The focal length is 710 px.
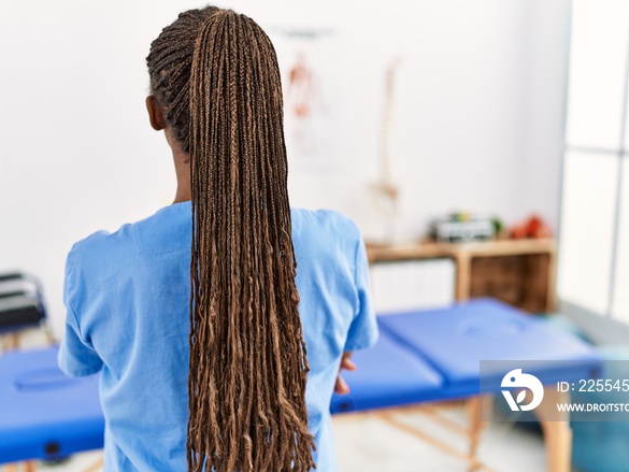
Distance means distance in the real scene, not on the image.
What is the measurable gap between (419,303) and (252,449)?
209 centimetres

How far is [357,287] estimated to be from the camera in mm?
1075

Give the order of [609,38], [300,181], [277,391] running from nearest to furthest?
[277,391], [609,38], [300,181]

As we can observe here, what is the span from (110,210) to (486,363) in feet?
5.01

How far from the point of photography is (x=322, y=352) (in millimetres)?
1053

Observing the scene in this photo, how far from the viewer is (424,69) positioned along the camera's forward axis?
309 centimetres

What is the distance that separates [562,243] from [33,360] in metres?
2.26

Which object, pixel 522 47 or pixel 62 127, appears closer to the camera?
pixel 62 127

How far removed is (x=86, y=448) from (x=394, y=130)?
199cm

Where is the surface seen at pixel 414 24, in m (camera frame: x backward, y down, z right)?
(-3.03, -0.90, 0.43)

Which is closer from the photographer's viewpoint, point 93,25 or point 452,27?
point 93,25

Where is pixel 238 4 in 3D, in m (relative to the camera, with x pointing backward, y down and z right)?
(-2.67, -0.87, -0.29)

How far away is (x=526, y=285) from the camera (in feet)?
10.7

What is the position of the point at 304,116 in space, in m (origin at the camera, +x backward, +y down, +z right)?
(-2.92, -0.49, -0.04)

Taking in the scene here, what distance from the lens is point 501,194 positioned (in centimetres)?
334

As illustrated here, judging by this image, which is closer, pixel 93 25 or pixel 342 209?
pixel 93 25

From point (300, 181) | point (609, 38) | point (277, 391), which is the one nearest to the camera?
point (277, 391)

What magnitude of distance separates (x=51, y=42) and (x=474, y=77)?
5.83 feet

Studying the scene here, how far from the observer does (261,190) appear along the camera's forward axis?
91 cm

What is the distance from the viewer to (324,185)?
3.02m

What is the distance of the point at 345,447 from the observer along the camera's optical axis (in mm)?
2658

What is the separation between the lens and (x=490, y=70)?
3192 millimetres

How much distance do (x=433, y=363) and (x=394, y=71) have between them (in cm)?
153
